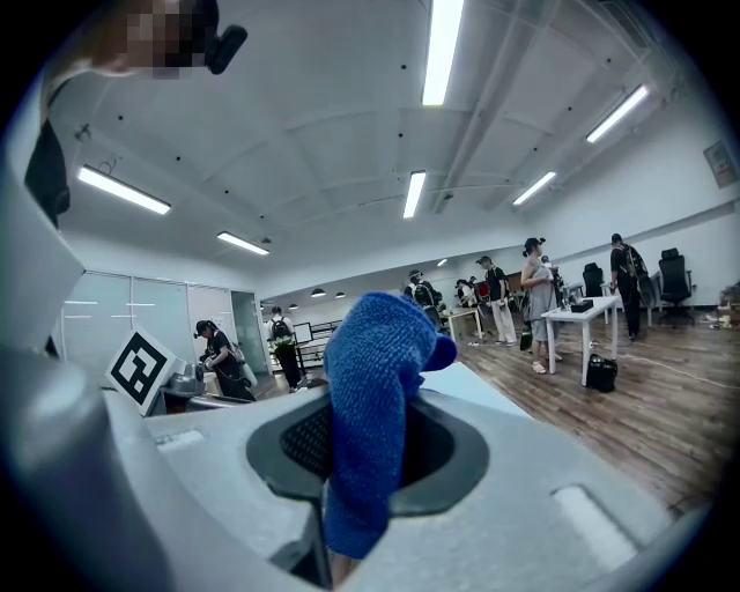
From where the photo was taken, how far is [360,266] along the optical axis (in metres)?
4.349

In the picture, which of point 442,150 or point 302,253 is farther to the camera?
point 302,253

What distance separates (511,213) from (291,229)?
6382 mm

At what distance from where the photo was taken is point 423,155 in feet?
8.207

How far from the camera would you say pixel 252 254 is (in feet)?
14.451

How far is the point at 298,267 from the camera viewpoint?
14.455 ft

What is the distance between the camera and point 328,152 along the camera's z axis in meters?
2.235

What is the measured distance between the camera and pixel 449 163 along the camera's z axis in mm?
2670

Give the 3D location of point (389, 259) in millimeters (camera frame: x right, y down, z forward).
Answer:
(442, -957, 4323)

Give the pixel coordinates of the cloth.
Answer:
(370, 404)

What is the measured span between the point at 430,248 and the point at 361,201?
2072 millimetres

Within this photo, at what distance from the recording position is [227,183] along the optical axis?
2143 mm

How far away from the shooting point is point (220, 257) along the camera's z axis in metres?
3.300

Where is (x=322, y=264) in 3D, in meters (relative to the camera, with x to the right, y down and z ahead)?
(-1.286, -0.864, 4.381)

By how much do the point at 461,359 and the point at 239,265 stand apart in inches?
221.08

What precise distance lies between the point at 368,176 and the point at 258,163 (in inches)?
76.05

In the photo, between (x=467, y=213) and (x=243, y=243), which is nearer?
(x=243, y=243)
